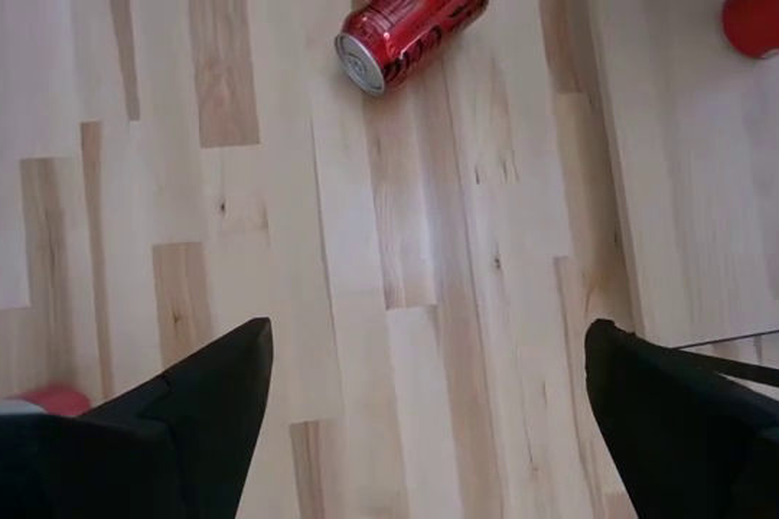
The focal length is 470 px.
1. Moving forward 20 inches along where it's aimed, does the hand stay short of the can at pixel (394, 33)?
Nope
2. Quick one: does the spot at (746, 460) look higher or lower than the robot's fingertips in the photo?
Lower
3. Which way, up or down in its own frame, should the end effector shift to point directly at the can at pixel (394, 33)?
Up
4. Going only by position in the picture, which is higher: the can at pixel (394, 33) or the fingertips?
The can at pixel (394, 33)
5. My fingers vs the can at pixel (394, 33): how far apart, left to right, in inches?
0.3 inches to the left
